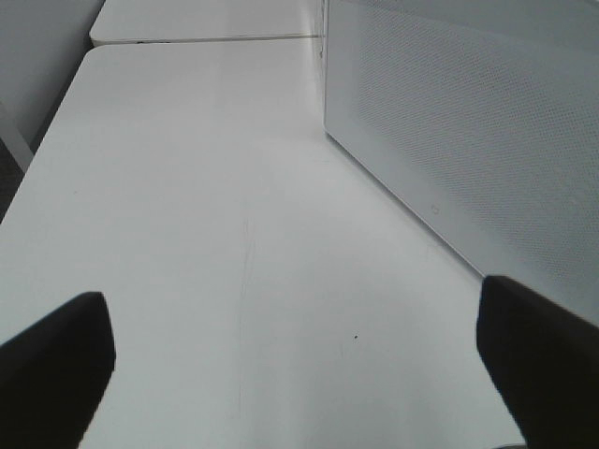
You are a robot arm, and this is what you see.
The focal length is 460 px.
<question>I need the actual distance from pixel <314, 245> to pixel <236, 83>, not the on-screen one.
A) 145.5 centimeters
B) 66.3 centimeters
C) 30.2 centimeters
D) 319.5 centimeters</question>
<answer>C</answer>
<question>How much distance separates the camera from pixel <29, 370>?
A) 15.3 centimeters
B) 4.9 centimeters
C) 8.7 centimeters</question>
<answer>C</answer>
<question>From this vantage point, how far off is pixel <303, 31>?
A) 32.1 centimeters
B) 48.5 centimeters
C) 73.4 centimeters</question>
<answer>C</answer>
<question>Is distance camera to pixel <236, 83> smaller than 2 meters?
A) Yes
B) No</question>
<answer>A</answer>
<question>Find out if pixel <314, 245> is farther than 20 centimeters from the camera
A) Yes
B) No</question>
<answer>A</answer>
